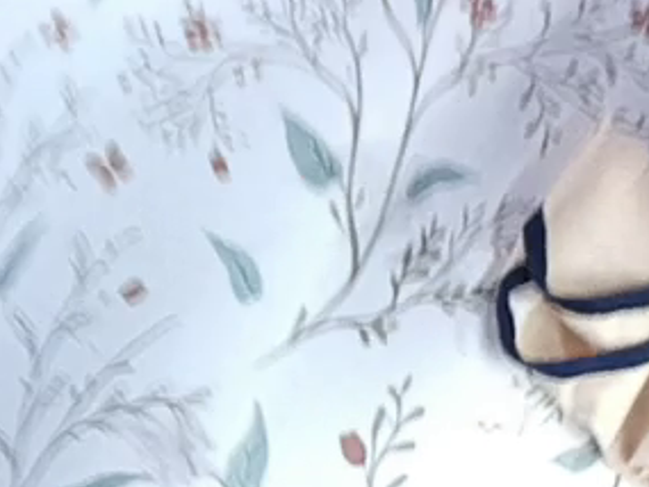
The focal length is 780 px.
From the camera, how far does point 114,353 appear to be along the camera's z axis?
234mm

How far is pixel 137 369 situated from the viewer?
0.234 m

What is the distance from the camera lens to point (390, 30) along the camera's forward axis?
0.269 metres

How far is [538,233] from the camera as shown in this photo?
0.244 m

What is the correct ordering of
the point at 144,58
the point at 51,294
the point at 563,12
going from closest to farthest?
the point at 51,294 < the point at 144,58 < the point at 563,12

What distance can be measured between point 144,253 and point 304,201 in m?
0.054

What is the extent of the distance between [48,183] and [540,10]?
190 millimetres

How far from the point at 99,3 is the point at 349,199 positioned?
11.2 cm

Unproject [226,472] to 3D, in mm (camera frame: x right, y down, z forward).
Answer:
(-29, 71, 231)

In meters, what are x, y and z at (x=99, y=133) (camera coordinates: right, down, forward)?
(-0.074, -0.037, 0.248)

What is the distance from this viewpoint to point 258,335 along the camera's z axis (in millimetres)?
241

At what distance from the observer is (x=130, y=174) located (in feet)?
0.809

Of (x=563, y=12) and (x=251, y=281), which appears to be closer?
(x=251, y=281)

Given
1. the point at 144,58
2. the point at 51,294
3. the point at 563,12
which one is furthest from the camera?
the point at 563,12

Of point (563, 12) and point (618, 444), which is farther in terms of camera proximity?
point (563, 12)

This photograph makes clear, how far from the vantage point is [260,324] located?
9.52 inches

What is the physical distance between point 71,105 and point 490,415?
0.173 meters

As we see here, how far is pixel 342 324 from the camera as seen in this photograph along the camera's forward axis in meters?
0.245

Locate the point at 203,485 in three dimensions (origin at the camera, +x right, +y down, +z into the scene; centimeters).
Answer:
(-3.6, 7.5, 22.9)

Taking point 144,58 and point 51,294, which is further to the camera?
point 144,58

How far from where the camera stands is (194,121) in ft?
0.829

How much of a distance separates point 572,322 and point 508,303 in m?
0.022

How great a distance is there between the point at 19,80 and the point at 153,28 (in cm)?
5.0
